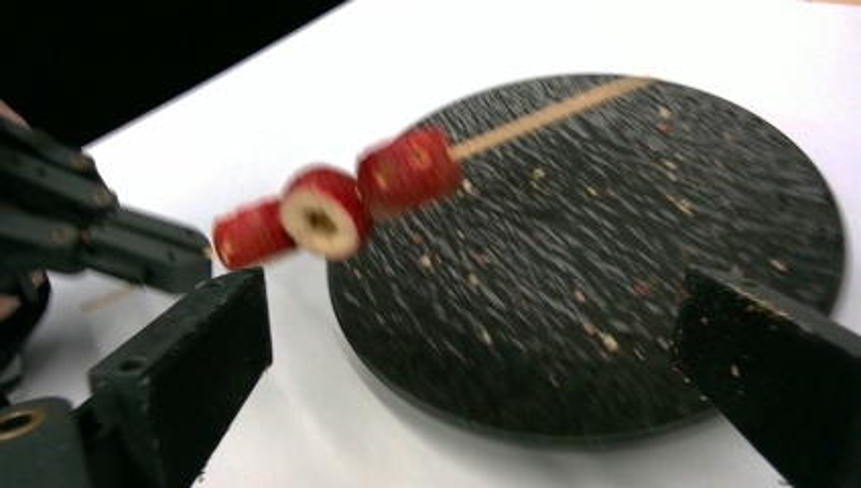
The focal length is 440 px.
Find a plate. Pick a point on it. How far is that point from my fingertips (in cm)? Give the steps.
Where the fingertips would meet: pixel (464, 269), depth ≈ 11.2 cm
Plate: pixel (652, 253), depth ≈ 18.0 cm
Ahead = object depth − fingertip depth = 18.0 − 11.2 = 6.8 cm
Right of the fingertips ≈ 8.3 cm
Down from the fingertips ≈ -0.3 cm
Distance = √(ahead² + right² + down²) = √(6.8² + 8.3² + (-0.3)²) = 10.7 cm
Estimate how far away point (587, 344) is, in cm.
16.2
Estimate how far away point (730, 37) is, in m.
0.28
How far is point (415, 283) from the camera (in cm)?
20.1
